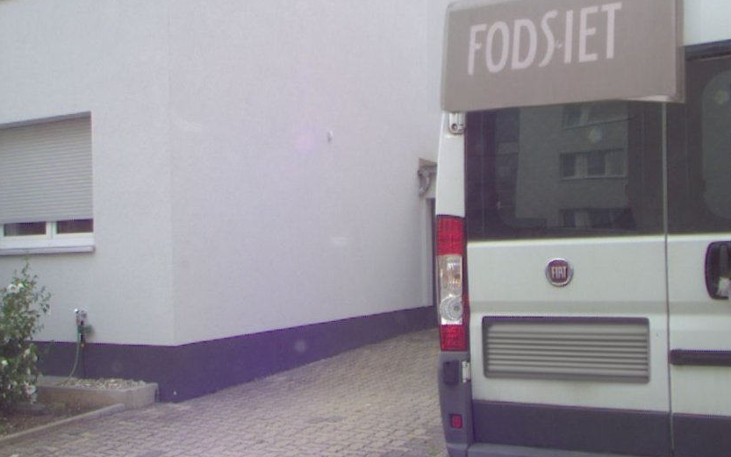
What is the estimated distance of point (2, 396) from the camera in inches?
280

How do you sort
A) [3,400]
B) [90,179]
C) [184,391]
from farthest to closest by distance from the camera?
[90,179], [184,391], [3,400]

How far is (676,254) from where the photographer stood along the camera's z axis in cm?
362

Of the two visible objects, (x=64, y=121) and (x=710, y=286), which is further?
(x=64, y=121)

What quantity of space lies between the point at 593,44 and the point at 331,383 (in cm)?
572

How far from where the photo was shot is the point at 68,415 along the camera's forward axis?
23.4 ft

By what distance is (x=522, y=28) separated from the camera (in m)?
4.02

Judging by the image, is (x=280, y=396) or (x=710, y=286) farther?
(x=280, y=396)

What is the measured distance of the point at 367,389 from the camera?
28.3 feet

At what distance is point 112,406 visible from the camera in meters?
7.38

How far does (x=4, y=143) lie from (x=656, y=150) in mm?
7450

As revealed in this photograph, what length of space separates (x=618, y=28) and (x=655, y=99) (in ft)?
1.22

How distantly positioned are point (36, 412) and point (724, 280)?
19.2 ft

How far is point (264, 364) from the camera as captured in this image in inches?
365

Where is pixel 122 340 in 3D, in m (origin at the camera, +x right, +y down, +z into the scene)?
(-2.37, 1.05, 8.14)

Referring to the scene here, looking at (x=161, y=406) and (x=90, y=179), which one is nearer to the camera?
(x=161, y=406)

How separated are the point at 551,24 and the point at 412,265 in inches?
372

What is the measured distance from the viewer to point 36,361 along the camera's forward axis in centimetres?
727

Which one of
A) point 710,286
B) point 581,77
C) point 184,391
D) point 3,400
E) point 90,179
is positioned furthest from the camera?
point 90,179

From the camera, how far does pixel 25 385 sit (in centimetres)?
732

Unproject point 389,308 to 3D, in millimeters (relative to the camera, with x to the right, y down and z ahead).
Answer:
(305, 1114, 12471)

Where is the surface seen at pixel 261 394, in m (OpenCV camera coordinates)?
(-1.04, 1.56, 8.30)

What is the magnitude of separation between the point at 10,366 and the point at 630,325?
5.14 metres
